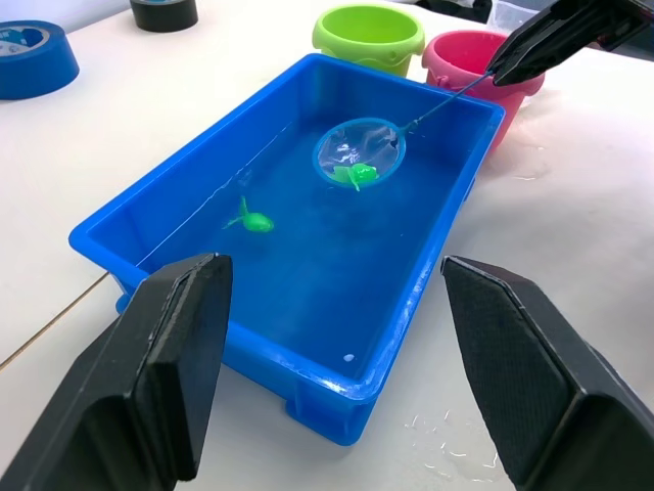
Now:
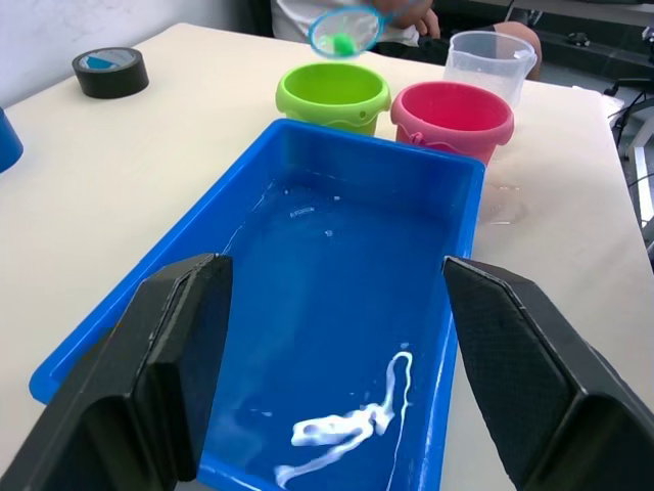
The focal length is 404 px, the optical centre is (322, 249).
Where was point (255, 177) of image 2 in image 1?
[283, 106]
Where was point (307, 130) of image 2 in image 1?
[337, 66]
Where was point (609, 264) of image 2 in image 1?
[622, 225]
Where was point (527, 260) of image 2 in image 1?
[537, 211]
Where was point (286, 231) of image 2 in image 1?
[306, 160]
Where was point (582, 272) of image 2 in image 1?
[592, 229]
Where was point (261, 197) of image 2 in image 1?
[287, 128]
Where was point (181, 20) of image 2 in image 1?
out of view
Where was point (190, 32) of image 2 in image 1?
out of view
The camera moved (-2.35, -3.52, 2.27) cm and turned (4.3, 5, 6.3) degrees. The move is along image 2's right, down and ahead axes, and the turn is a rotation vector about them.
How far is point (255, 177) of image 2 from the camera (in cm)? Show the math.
Same point in image 1: (283, 106)
Lens distortion: small
Corrected for the turn = (283, 106) rotated by (-4.3, -5, -6.3) degrees = (235, 145)
Shift in y = 145 - 177 = -32 px
Pixels from centre = 145 - 249 = -104 px
Depth = (focal length · move down - pixels from centre · move ahead) / shift = (404 · (-3.52) - (-104) · 2.27) / (-32) = (-1422.08 - (-236.08)) / (-32) = -1186 / (-32) = 37.1 cm
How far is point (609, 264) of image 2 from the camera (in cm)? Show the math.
Same point in image 1: (622, 225)
Lens distortion: too large to triangulate
Estimated depth ≈ 35.5 cm
